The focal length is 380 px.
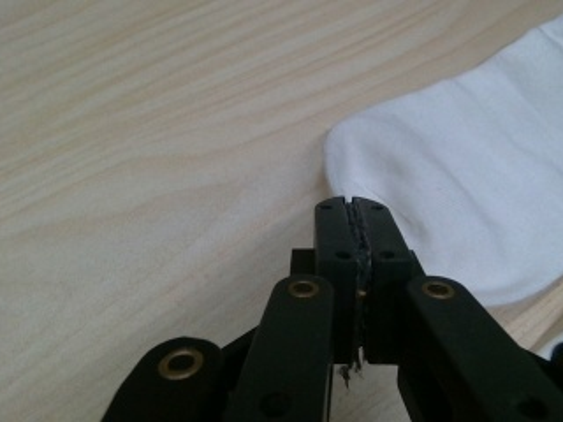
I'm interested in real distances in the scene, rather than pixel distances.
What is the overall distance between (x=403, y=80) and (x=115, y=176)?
0.372 ft

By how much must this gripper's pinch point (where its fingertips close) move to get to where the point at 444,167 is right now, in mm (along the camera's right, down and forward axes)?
(32, -21, 6)

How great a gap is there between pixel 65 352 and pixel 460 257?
11.2 centimetres

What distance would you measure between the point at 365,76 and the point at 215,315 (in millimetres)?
106

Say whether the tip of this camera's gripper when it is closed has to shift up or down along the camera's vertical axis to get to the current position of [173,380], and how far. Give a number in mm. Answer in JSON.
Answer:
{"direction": "down", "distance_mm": 16}

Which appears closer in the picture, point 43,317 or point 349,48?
point 43,317

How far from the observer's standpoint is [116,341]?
111mm

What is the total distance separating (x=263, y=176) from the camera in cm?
13.2

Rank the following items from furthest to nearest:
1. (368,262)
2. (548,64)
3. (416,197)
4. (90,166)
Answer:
(548,64) > (90,166) > (416,197) > (368,262)

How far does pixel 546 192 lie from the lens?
118 mm

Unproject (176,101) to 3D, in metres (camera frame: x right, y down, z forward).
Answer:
(-0.038, -0.040, 0.144)

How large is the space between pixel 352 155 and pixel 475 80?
0.074 metres

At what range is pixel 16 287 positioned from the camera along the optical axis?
0.117 metres

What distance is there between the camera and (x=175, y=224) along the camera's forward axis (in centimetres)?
12.5

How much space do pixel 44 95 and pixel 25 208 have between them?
0.044 meters

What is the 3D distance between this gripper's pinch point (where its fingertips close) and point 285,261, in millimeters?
22

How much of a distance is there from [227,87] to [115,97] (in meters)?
0.040

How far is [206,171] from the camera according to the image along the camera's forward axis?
0.133 metres

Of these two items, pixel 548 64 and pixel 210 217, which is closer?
pixel 210 217

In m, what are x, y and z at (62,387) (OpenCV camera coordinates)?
(-0.058, 0.047, 0.107)

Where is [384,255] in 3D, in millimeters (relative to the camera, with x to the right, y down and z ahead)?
(21, 9, 77)

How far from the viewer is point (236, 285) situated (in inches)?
4.63

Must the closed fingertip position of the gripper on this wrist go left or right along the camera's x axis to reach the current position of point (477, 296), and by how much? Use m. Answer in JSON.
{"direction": "right", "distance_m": 0.032}

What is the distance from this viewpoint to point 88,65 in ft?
0.491

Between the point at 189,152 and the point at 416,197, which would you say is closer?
the point at 416,197

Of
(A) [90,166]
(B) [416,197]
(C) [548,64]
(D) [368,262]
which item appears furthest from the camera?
(C) [548,64]

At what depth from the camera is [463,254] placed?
103 millimetres
